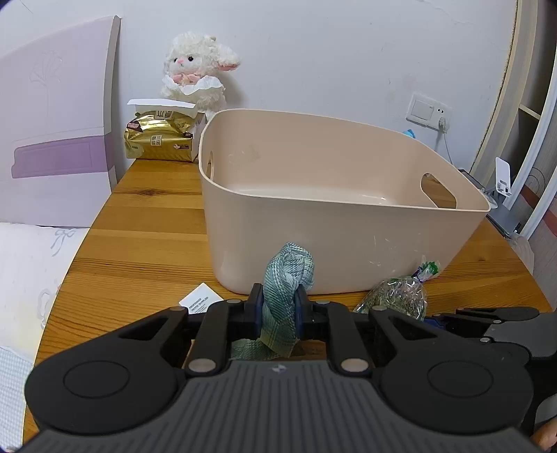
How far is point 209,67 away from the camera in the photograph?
44.2 cm

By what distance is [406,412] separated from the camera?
0.131ft

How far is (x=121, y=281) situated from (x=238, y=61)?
464mm

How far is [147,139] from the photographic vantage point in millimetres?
394

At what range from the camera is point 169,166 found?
16.15 inches

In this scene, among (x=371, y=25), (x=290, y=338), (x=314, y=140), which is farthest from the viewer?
(x=371, y=25)

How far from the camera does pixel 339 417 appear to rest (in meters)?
0.042

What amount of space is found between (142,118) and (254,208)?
0.378 metres

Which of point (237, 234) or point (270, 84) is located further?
point (270, 84)

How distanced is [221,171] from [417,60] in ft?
2.122

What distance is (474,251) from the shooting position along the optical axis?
1.164 feet

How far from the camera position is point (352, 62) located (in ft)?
1.810

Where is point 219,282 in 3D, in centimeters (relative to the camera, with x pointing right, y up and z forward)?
(-5.5, -5.2, 23.2)

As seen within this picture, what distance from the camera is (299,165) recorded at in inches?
14.43

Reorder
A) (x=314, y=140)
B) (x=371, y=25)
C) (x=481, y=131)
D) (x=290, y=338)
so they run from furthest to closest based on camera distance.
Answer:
1. (x=481, y=131)
2. (x=371, y=25)
3. (x=314, y=140)
4. (x=290, y=338)

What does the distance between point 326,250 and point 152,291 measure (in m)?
0.167

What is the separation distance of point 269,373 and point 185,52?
1.801 feet

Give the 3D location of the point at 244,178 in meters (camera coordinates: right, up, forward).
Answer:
(-0.049, 0.068, 0.360)

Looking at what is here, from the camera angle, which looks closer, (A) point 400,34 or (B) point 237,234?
(B) point 237,234

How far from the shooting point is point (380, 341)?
0.078m

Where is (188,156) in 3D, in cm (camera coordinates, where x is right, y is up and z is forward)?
(-15.6, 12.1, 42.0)

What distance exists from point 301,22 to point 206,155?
500 millimetres

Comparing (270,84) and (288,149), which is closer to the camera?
(288,149)
